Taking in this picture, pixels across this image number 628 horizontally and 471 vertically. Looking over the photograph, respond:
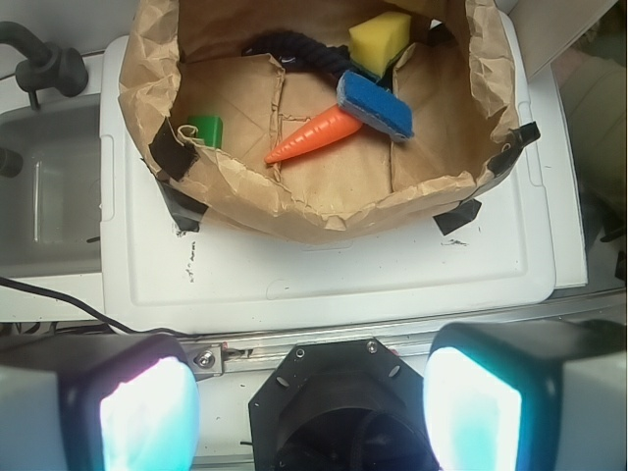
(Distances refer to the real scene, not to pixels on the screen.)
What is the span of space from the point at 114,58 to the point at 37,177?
15.1 centimetres

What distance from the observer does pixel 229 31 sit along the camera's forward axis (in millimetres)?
288

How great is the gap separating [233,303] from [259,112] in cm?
17.7

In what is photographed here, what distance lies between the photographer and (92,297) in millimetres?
298

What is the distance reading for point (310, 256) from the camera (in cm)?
29.0

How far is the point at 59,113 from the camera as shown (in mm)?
325

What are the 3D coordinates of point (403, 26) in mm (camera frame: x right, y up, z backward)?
(86, 175, -254)

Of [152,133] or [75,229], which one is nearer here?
[152,133]

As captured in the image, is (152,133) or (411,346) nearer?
(152,133)

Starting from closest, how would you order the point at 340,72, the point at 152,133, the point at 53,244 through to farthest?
1. the point at 152,133
2. the point at 340,72
3. the point at 53,244

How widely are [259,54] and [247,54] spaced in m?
0.01

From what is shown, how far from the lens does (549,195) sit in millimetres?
290

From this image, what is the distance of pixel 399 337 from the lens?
0.920 ft

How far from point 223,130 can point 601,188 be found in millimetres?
546

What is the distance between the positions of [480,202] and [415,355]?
0.15m

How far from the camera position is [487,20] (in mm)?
189

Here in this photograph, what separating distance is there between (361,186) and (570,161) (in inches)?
8.23

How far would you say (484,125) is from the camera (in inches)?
8.34

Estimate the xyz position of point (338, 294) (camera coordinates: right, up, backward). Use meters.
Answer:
(0.035, -0.048, -0.286)

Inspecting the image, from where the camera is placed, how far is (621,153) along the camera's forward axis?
0.39m

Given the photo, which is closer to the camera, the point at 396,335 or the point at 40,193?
the point at 396,335

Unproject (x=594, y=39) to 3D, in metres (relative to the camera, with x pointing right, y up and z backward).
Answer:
(0.423, 0.287, -0.396)

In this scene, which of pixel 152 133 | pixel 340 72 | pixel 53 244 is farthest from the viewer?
pixel 53 244
